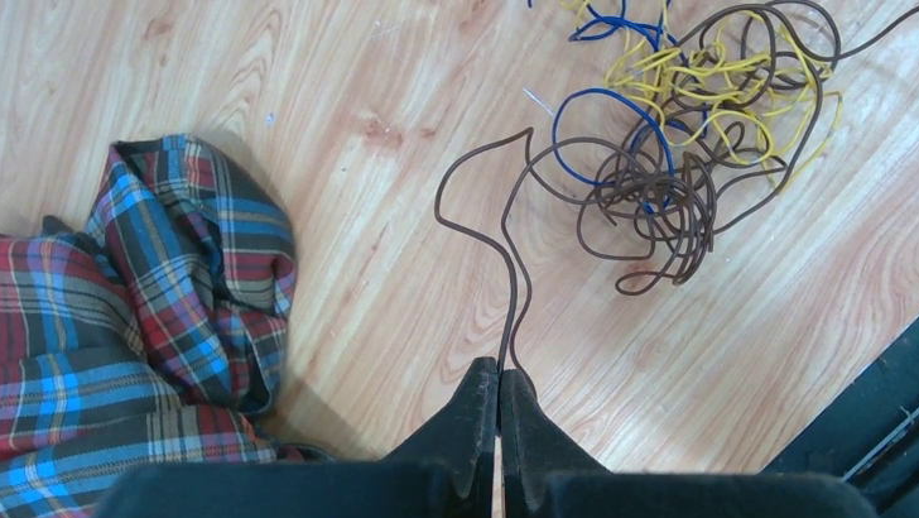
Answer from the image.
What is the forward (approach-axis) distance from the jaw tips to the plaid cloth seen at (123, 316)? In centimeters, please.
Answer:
approximately 11 cm
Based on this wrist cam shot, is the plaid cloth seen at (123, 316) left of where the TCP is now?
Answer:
yes
